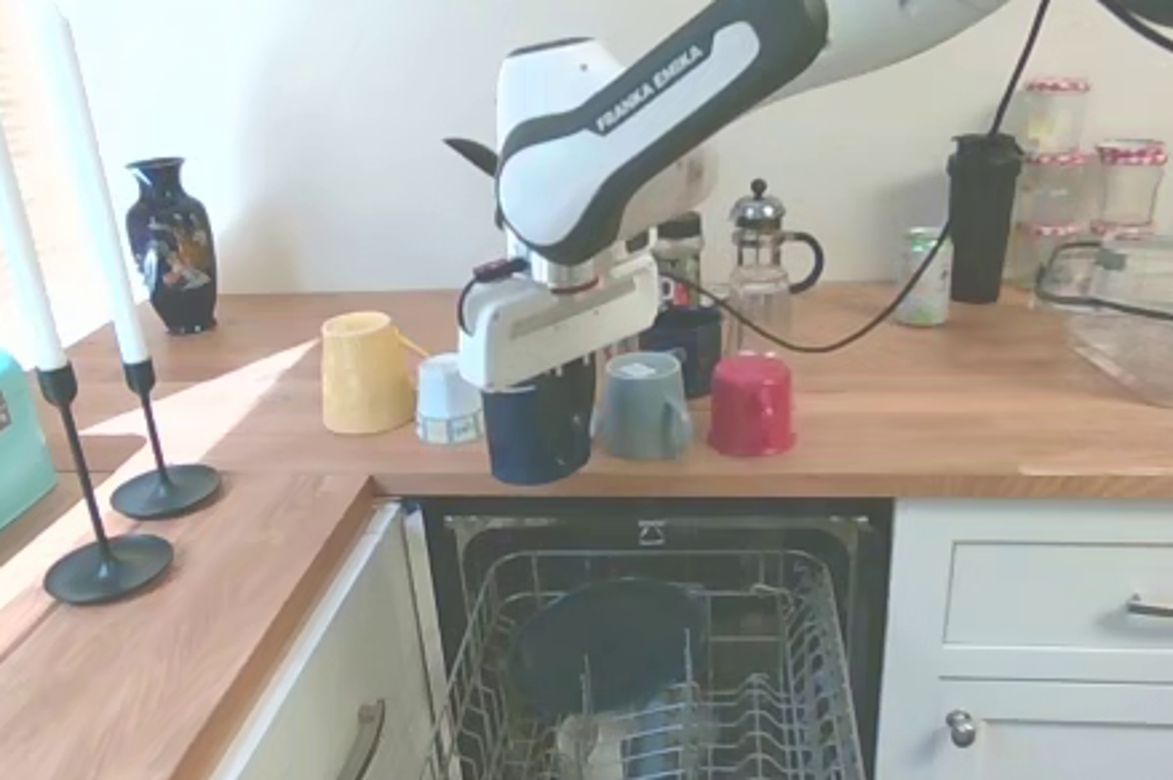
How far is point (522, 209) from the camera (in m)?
0.70
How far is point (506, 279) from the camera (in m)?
0.84
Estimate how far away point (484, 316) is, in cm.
82.2
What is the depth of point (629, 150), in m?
0.65
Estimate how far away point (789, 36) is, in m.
0.58
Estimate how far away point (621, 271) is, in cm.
88.4
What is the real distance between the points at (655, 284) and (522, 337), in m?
0.15
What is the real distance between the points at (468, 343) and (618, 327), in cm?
14.7
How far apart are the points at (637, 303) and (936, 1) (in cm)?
40.2
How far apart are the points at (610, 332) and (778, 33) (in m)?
0.37
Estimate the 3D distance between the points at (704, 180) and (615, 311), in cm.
17.9
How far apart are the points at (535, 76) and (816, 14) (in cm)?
25.4
